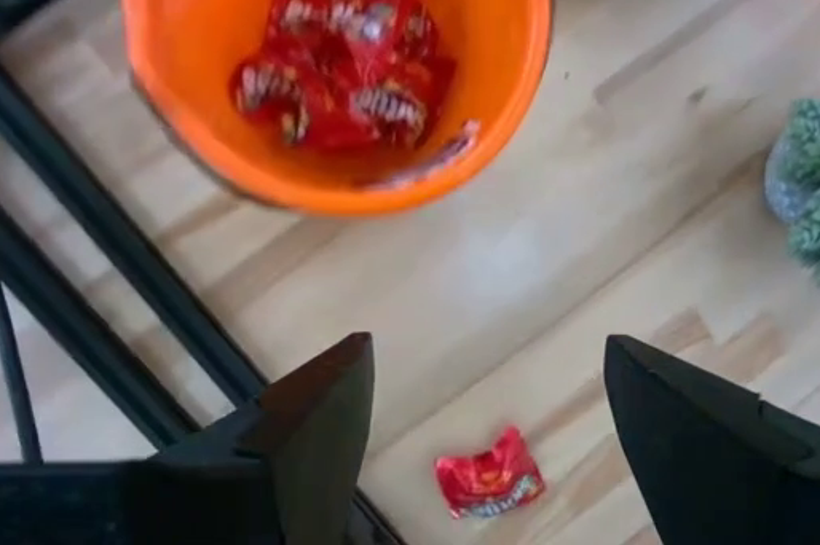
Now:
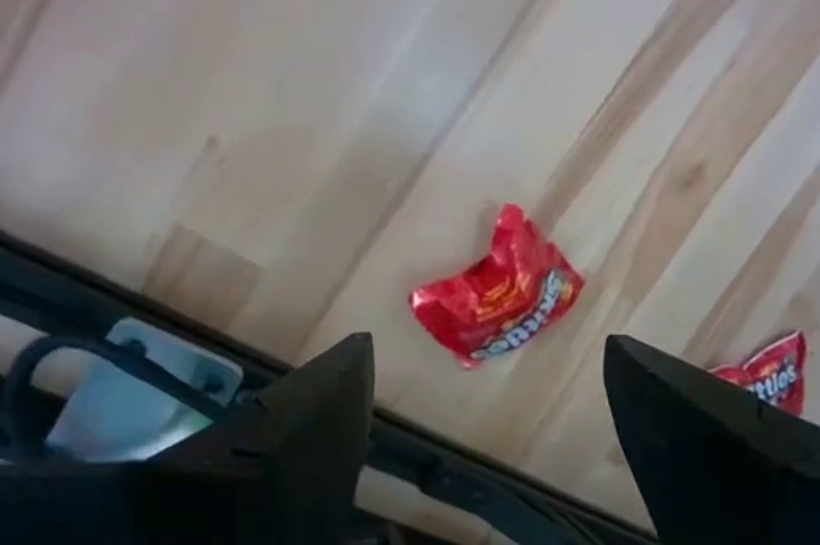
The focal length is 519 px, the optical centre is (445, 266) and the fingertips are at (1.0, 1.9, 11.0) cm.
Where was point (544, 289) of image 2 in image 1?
[518, 485]
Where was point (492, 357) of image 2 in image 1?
[473, 516]
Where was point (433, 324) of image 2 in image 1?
[444, 482]
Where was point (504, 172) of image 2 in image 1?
[515, 405]
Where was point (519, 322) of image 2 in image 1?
[497, 500]
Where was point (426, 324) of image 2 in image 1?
[440, 481]
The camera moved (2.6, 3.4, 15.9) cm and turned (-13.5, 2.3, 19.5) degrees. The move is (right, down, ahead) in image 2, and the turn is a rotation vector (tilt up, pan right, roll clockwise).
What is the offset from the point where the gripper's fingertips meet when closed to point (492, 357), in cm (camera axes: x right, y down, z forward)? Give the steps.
Same point in image 1: (473, 516)
Lens distortion: small, but the point shifts too little to triangulate reliably
Depth by eye ≈ 25.0 cm
Right of the camera = (x - centre x) * depth / focal length = (492 - 445) * 25.0 / 519 = 2.3 cm
Down from the camera = (y - centre y) * depth / focal length = (357 - 266) * 25.0 / 519 = 4.4 cm
Offset = (right, down, depth) - fingertips = (2.3, 4.4, 25.0) - (1.0, 1.9, 11.0) = (1.3, 2.5, 14.0) cm
Would closing now pinch that exact spot? no
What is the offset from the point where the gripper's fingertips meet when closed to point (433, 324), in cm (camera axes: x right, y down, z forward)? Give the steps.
Same point in image 1: (444, 482)
Lens distortion: small
With the camera's turn undone = (444, 482) rotated by (13.5, -2.3, -19.5) degrees = (472, 343)
Shift in x = 472 - 433 = 39 px
Pixels from centre = 472 - 445 = 27 px
Depth = (focal length * move right - pixels from centre * move ahead) / shift = (519 * 2.6 - 27 * 15.9) / 39 = (1349.4 - 429.3) / 39 = 920.1 / 39 = 23.6 cm
Right of the camera = (x - centre x) * depth / focal length = (433 - 445) * 23.6 / 519 = -0.5 cm
Down from the camera = (y - centre y) * depth / focal length = (324 - 266) * 23.6 / 519 = 2.6 cm
Offset = (right, down, depth) - fingertips = (-0.5, 2.6, 23.6) - (1.0, 1.9, 11.0) = (-1.5, 0.7, 12.6) cm
Would closing now pinch that exact spot? no
